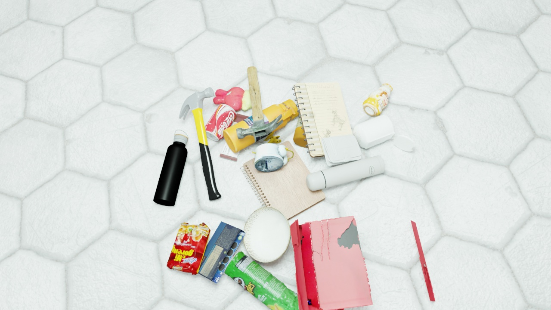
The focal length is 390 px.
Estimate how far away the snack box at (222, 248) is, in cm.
104.7
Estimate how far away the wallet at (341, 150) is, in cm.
112.2
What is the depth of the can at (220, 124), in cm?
120.7
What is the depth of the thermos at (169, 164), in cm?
115.6
